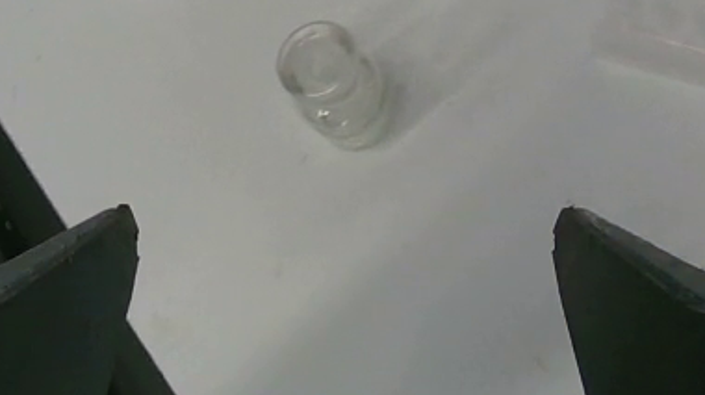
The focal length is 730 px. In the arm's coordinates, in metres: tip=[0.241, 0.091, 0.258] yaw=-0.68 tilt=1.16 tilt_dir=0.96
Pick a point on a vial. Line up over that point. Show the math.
Vial: pixel (334, 86)
Spot straight below the gripper: (427, 294)
Offset right in the image: about -0.031 m
Offset up in the image: about 0.087 m
Image right, in the arm's axes = (cos(yaw), sin(yaw)) = (cos(-0.68), sin(-0.68)) = (0.778, -0.629)
Image up, in the arm's axes = (-sin(yaw), cos(yaw)) = (0.629, 0.778)
Move = offset right * image right + offset up * image up = -0.031 * (0.778, -0.629) + 0.087 * (0.629, 0.778) = (0.031, 0.087) m
Target = tip + move = (0.241, 0.091) + (0.031, 0.087) = (0.272, 0.178) m
Length of the move = sqrt(0.031^2 + 0.087^2) = 0.092 m
Lined up before moving (within 0.02 m)? 0.092 >= 0.02, so no
